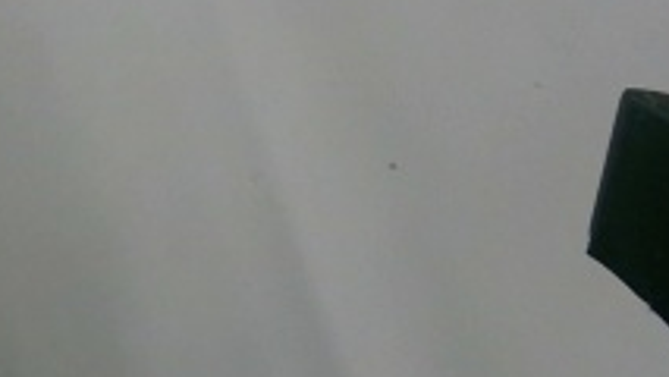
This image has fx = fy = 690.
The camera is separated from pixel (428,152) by 24.0 cm.
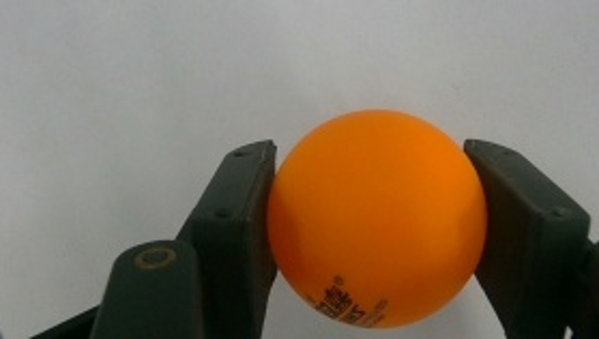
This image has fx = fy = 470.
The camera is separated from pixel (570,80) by 13.4 cm.
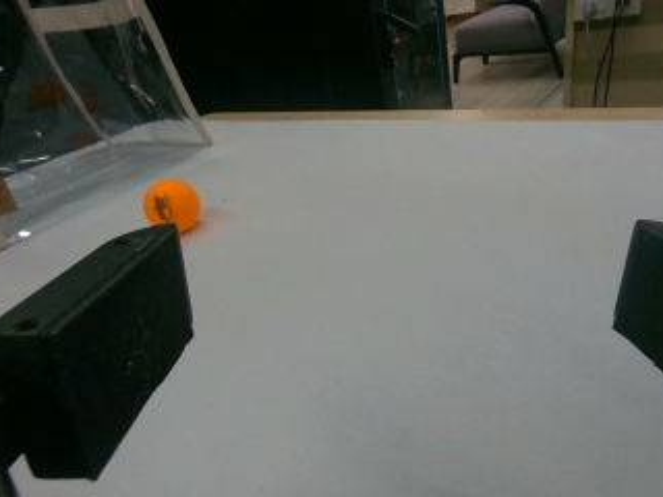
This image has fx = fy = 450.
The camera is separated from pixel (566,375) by 16.2 cm.
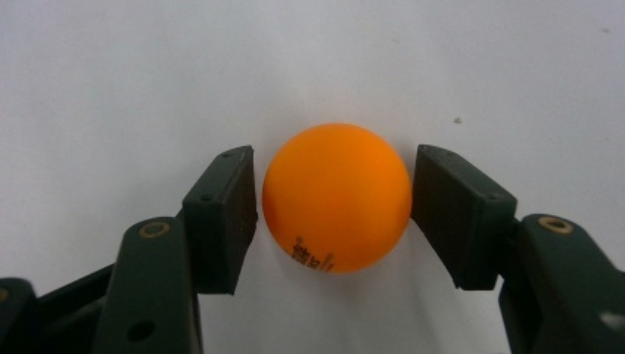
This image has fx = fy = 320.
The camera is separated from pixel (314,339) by 10.8 cm.
